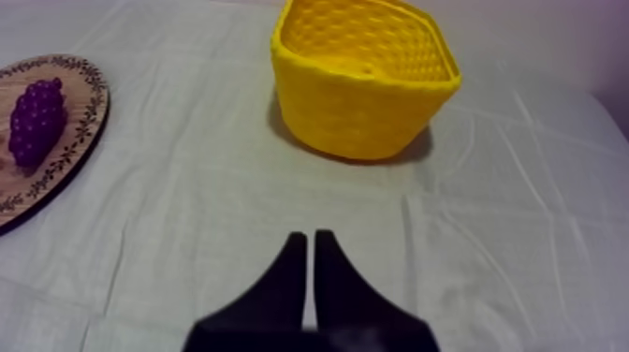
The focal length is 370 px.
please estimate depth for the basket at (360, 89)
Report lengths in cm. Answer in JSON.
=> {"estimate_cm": 28.7}
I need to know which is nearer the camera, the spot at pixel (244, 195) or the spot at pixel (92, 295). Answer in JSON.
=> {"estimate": "spot at pixel (92, 295)"}
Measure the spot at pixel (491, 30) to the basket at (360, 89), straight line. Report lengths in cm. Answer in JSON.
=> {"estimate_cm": 48.8}
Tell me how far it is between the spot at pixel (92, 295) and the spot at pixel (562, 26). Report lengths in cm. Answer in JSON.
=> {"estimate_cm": 84.9}
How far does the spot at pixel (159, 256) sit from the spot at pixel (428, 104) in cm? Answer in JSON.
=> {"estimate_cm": 25.9}
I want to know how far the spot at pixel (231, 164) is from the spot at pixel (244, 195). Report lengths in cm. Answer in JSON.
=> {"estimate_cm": 3.9}
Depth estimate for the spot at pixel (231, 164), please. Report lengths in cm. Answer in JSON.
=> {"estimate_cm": 33.6}
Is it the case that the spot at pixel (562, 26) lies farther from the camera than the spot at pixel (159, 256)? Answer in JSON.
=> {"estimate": true}
